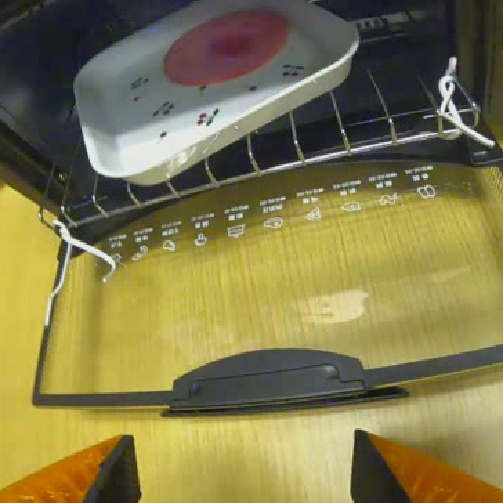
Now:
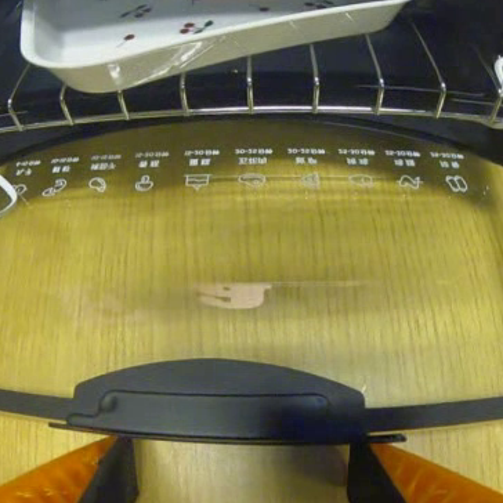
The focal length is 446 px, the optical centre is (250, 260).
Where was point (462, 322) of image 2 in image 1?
[462, 296]
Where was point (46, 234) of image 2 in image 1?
[142, 285]
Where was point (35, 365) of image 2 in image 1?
[148, 379]
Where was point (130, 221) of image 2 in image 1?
[202, 266]
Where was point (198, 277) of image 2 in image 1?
[256, 300]
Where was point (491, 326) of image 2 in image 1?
[488, 295]
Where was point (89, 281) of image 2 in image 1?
[180, 314]
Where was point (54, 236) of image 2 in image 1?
[148, 287]
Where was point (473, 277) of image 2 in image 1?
[468, 260]
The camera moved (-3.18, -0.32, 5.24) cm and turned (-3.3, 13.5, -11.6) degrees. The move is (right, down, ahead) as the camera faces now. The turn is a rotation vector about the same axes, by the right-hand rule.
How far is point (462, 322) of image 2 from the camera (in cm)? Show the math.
In image 1: (462, 296)
Lens distortion: too large to triangulate
Estimated depth ≈ 14.6 cm
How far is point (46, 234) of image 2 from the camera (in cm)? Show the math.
In image 1: (142, 285)
Lens distortion: too large to triangulate
Estimated depth ≈ 17.8 cm
